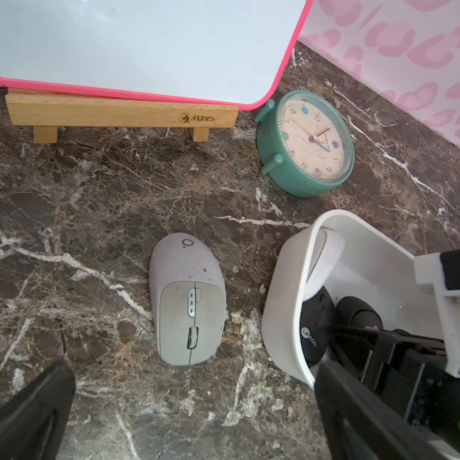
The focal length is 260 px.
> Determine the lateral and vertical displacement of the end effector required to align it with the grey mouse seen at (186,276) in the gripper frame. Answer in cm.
The in-plane displacement from the gripper axis to the grey mouse seen at (186,276) amounts to 0.7 centimeters to the left and 4.1 centimeters down.
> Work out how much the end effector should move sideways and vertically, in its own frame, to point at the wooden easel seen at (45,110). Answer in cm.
It's 10.9 centimeters to the left and 7.5 centimeters up in the gripper's frame.
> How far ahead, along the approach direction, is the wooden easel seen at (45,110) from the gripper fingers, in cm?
I'd say 14.3 centimeters.
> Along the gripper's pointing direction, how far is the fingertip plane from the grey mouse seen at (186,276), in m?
0.111 meters ahead.
